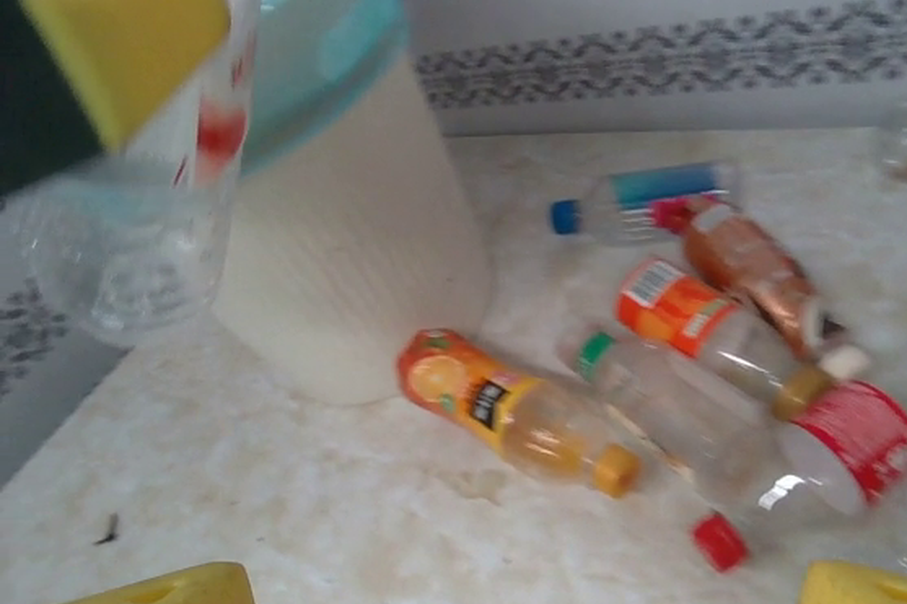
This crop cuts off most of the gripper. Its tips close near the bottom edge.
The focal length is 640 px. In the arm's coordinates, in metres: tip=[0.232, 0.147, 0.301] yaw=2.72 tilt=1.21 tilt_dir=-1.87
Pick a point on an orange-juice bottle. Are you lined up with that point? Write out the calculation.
Orange-juice bottle: pixel (551, 433)
Spot straight below the gripper: below the picture
Error right in the picture ≈ -0.060 m
Error up in the picture ≈ 0.201 m
Picture right, in the arm's axes = (cos(yaw), sin(yaw)) = (cos(2.72), sin(2.72)) = (-0.912, 0.409)
Picture up, in the arm's axes = (-sin(yaw), cos(yaw)) = (-0.409, -0.912)
Move = error right × picture right + error up × picture up = -0.060 × (-0.912, 0.409) + 0.201 × (-0.409, -0.912) = (-0.027, -0.208) m
Goal = tip + move = (0.232, 0.147) + (-0.027, -0.208) = (0.205, -0.061) m
Distance to move = √((-0.027)² + (-0.208)²) = 0.210 m
Lined up (within 0.02 m)? 0.210 ≥ 0.02, so no
